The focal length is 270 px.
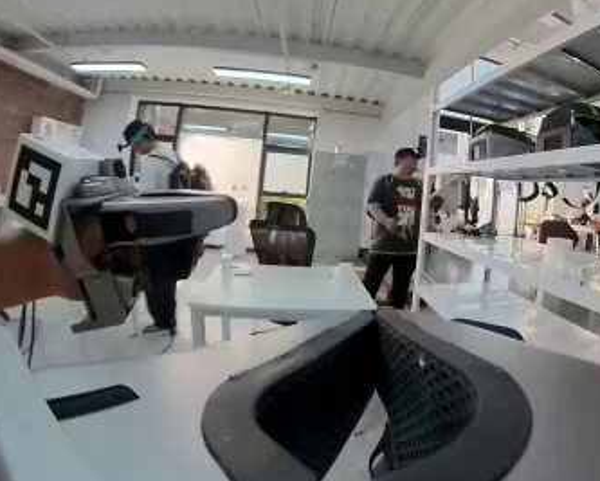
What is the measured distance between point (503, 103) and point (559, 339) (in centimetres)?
131.7

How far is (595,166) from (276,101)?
15.935ft

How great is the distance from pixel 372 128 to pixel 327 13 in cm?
289.2

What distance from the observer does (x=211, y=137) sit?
4.97 meters

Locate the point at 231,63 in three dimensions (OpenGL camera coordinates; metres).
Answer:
(-1.150, 2.534, -3.563)

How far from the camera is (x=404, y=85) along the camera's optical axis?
3257mm

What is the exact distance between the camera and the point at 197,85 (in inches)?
177.14

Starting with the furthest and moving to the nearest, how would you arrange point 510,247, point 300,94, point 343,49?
1. point 300,94
2. point 343,49
3. point 510,247

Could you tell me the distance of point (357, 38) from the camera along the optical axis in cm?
235.6

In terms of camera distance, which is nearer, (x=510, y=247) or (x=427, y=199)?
(x=510, y=247)

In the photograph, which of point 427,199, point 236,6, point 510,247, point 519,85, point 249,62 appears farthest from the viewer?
point 249,62

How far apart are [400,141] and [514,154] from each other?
12.880 ft

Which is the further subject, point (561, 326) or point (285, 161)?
point (285, 161)

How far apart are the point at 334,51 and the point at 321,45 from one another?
0.16 m

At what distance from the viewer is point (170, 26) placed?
2.54 metres

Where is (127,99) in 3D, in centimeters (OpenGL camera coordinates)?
(-355.8, 252.2, -471.1)

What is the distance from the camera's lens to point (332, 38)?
8.035 ft

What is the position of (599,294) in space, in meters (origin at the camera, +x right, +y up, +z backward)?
(0.763, -0.199, -0.456)

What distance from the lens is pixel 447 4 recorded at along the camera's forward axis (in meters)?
1.46

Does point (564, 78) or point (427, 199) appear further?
point (427, 199)

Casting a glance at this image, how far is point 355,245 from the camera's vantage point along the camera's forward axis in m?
4.72

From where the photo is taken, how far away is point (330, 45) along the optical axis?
2574 millimetres

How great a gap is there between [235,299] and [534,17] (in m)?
2.51
